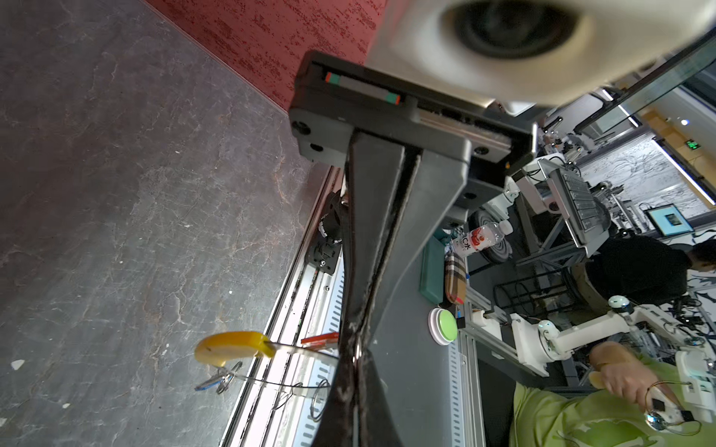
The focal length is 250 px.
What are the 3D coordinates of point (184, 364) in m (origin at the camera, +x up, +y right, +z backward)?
(-0.183, -0.234, -0.344)

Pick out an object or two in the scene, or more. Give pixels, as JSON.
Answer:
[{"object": "keyring", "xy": [232, 345]}]

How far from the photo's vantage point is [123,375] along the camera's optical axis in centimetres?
30.7

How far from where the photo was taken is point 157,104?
18.64 inches

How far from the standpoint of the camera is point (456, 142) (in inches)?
3.70

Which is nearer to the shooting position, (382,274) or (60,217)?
(382,274)

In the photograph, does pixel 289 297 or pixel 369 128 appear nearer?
pixel 369 128

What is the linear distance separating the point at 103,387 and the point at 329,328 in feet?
1.024

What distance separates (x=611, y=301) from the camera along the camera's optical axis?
2.092ft

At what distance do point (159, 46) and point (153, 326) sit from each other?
0.530m

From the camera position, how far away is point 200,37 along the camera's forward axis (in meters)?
0.650

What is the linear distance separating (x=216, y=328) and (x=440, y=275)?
0.583 meters

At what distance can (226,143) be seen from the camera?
52.8 centimetres

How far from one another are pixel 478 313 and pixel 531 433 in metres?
0.328

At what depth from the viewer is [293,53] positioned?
63.2cm

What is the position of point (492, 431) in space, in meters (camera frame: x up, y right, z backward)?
(-0.549, 0.385, -0.704)

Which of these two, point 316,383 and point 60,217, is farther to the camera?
point 316,383

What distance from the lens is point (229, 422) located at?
13.69 inches
